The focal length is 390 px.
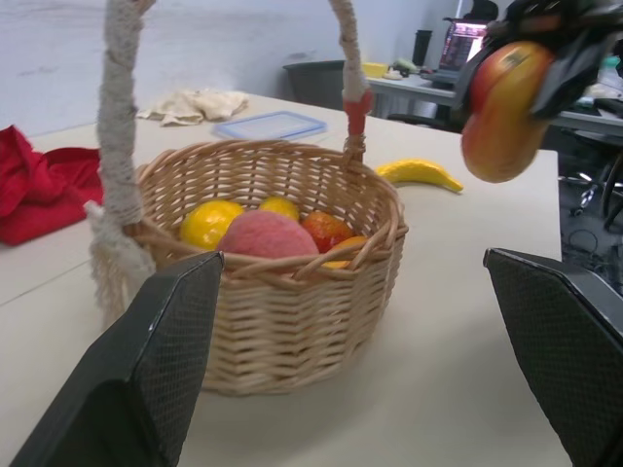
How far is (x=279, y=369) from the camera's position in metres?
0.237

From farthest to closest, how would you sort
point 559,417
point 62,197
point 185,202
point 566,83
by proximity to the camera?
point 62,197
point 185,202
point 566,83
point 559,417

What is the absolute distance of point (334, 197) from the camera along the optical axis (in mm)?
357

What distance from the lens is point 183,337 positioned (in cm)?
7.4

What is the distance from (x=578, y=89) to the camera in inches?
8.91

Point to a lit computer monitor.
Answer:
[465, 44]

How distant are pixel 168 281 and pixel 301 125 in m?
0.789

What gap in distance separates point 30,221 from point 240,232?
326mm

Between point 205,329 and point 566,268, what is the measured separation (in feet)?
0.256

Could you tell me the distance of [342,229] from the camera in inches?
13.34

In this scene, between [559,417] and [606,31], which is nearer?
[559,417]

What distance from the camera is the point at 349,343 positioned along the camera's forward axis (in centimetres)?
25.3

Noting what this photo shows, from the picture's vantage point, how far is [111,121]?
185 mm

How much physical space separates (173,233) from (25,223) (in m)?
0.208

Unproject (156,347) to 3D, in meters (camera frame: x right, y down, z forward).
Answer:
(-0.025, 0.019, 0.063)

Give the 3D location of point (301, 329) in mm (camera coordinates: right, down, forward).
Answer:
(-3, 55, 225)

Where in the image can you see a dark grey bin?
(317, 83)

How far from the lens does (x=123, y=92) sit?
0.599ft

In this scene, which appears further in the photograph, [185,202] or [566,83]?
[185,202]
